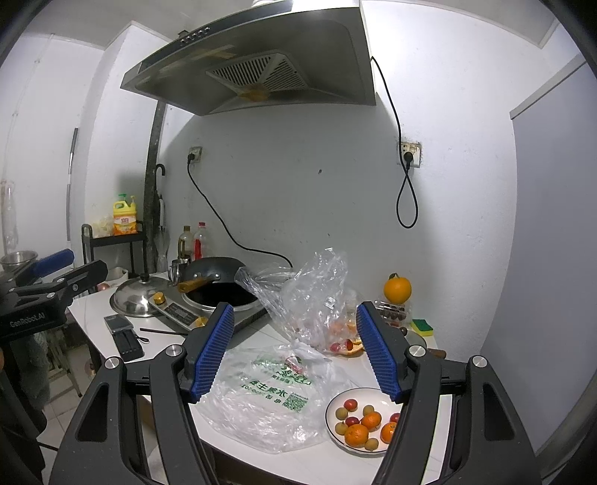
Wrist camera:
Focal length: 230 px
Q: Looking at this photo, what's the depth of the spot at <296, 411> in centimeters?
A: I'd say 38.3 centimeters.
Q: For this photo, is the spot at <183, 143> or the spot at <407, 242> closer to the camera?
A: Closer: the spot at <407, 242>
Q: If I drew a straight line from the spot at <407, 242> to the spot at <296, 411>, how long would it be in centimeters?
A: I get 65.9 centimeters.
